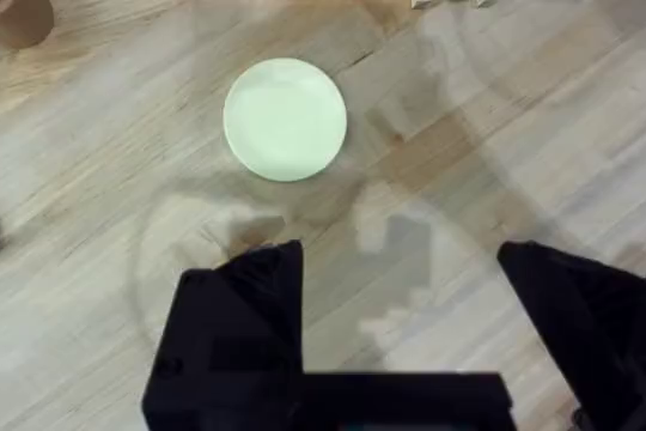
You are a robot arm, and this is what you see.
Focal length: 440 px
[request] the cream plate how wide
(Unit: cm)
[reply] 11.6 cm
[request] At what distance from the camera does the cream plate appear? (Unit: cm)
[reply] 41.0 cm
